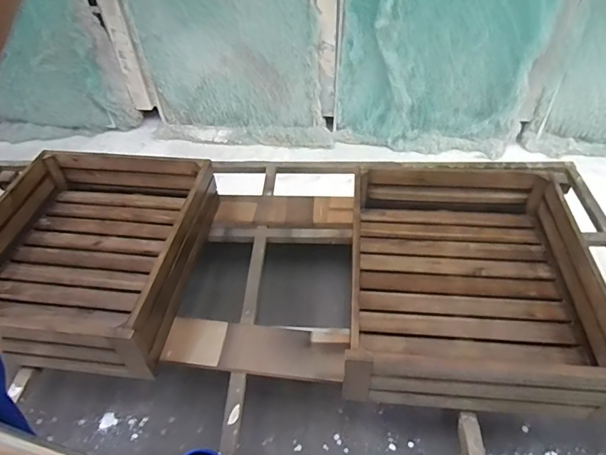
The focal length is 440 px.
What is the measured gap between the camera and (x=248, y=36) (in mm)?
2170

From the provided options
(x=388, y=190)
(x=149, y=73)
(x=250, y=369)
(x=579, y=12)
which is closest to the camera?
(x=250, y=369)

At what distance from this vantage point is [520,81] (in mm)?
2098

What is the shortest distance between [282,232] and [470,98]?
1534 millimetres

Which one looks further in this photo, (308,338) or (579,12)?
(579,12)

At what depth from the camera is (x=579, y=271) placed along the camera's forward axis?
0.96 metres

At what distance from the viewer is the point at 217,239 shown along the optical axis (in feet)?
4.13

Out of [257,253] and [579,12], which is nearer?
[257,253]

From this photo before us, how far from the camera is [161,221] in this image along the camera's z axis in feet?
4.03

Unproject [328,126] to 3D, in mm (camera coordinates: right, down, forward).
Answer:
(148, -588, 2518)

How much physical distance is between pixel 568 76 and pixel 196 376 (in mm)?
2199

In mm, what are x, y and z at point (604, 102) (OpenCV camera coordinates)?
(1517, -631, 2175)

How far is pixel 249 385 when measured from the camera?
3.690ft

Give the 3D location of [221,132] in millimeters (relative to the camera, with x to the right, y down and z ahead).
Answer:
(-484, -567, 2580)

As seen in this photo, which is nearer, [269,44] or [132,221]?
[132,221]

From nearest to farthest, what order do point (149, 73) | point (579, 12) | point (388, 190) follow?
point (388, 190) → point (579, 12) → point (149, 73)

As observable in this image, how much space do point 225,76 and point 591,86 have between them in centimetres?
185.6

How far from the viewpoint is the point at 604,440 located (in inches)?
40.19

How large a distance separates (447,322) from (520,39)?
5.351ft

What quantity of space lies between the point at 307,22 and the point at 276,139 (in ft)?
2.25

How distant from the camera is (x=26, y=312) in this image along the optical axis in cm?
101.8

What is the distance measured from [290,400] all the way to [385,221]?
0.53 metres

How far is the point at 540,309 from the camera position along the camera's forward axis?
0.97 meters
